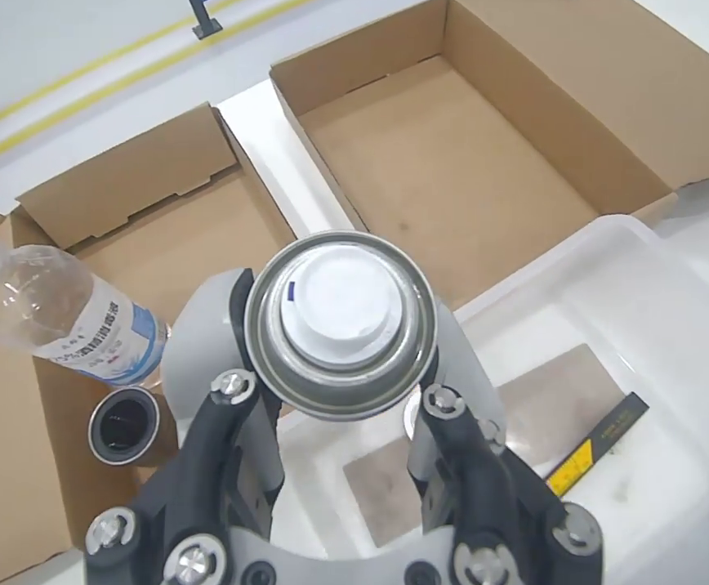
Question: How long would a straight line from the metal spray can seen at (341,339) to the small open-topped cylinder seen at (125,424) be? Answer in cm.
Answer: 24.6 centimetres.

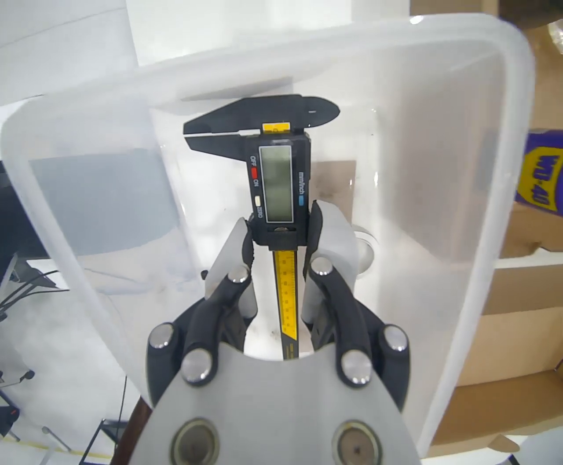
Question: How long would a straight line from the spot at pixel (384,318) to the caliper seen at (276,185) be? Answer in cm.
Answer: 18.7 centimetres.

